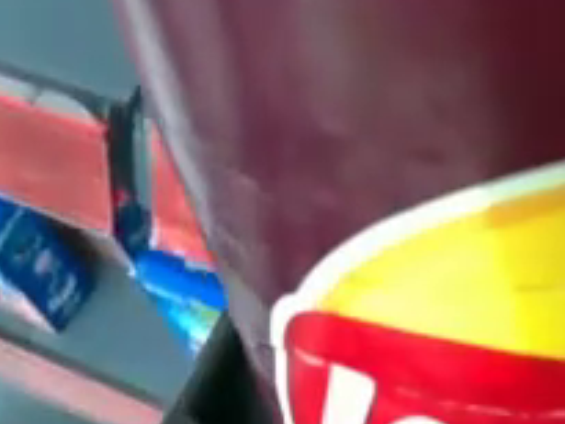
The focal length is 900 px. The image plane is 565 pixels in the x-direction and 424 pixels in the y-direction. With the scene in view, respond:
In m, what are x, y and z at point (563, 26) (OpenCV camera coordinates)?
(0.013, -0.009, 0.040)

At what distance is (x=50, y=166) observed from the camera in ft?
1.041

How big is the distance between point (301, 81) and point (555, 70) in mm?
14

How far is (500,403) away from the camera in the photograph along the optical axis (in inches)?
2.23

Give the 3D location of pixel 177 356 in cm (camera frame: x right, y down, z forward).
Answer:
(-7.3, 10.7, 69.9)

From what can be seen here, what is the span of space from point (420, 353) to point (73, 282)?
2.257 ft

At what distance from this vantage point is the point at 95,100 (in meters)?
0.300

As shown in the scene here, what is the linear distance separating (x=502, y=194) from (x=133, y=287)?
27.68 inches

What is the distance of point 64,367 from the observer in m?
0.724

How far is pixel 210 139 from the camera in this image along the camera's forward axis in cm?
5.6

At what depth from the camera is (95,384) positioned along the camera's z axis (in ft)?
2.338

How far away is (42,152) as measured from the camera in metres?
0.317

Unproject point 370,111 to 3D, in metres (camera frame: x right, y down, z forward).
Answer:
(0.005, -0.005, 0.047)

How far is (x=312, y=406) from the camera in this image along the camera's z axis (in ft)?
0.217

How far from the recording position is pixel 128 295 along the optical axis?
0.736m
